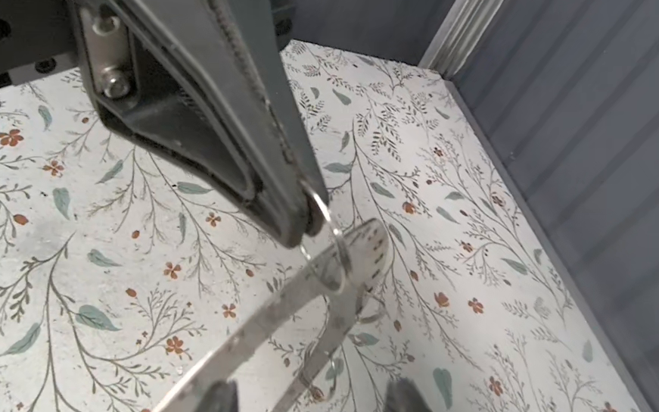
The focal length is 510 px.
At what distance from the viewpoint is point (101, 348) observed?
14.28 inches

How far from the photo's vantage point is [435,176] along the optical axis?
64.1 cm

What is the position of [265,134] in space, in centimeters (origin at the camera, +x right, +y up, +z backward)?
(-1.4, 1.4, -10.4)

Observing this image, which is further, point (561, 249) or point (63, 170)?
point (561, 249)

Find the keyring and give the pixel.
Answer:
[244,359]

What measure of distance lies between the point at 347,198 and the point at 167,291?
0.708ft

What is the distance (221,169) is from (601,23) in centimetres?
65.2

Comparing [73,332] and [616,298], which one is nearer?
[73,332]

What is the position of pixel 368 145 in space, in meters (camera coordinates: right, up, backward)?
(0.045, 0.074, -0.627)

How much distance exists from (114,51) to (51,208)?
1.064 ft

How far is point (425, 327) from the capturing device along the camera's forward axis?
1.612 feet

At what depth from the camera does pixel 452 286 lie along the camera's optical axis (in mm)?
536

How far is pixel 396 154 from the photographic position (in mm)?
637

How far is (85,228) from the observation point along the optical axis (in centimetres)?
40.9

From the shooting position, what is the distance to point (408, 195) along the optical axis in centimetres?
59.8

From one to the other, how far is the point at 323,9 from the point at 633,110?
1.404 ft

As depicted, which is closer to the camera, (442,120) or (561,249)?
(561,249)

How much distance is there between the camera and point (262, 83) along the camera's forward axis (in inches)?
4.19
